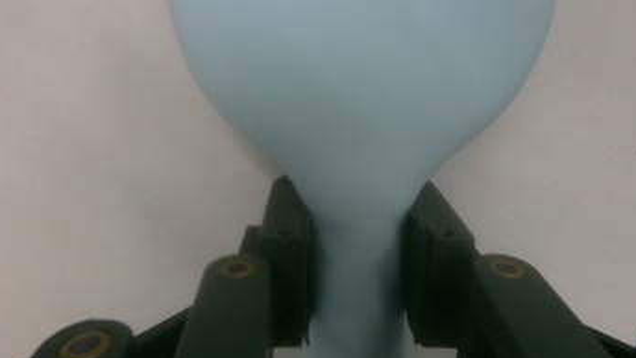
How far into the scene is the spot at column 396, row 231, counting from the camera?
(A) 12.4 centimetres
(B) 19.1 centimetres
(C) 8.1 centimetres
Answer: C
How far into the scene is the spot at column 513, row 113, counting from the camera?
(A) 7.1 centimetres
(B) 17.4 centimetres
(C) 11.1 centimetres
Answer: C
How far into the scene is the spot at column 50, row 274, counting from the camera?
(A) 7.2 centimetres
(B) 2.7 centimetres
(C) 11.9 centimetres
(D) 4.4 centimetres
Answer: C
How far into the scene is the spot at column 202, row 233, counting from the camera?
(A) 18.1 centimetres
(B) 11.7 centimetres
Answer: B
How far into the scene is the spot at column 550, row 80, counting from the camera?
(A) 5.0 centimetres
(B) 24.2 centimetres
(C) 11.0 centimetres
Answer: C
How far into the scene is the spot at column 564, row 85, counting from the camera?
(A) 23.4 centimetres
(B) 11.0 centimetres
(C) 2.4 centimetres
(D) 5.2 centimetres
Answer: B
